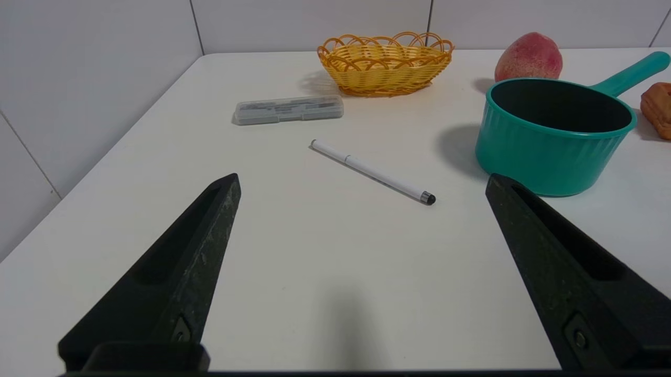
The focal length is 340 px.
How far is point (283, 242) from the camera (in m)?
0.253
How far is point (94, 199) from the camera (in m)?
0.296
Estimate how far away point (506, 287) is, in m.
0.218
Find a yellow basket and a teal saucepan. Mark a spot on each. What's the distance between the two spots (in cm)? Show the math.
Yellow basket: at (376, 69), depth ≈ 41.1 cm
Teal saucepan: at (581, 119), depth ≈ 31.8 cm
Gap in the image plane ≈ 20.0 cm
Depth gap = 41.1 - 31.8 = 9.3 cm
Total distance = sqrt(gap in the image plane^2 + depth gap^2) = sqrt(20.0^2 + 9.3^2) = 22.1 cm
